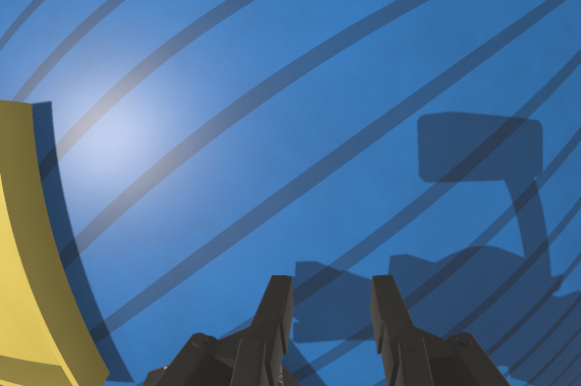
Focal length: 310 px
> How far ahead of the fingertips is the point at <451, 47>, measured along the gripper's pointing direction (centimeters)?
About 4.4 centimeters.
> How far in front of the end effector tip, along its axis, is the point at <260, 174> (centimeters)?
About 2.0 centimeters.
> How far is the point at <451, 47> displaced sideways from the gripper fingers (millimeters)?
55 millimeters to the right.
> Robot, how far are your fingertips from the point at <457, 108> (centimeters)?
About 9.7 centimeters.
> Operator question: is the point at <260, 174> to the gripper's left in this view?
Yes.
